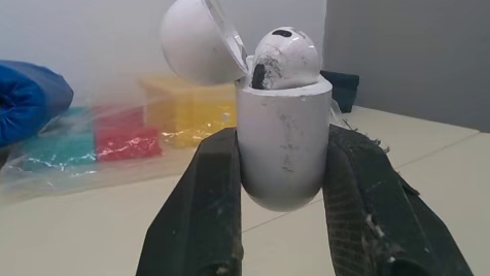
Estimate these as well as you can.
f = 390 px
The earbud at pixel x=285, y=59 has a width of 0.014 m.
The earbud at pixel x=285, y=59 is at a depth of 0.080 m.
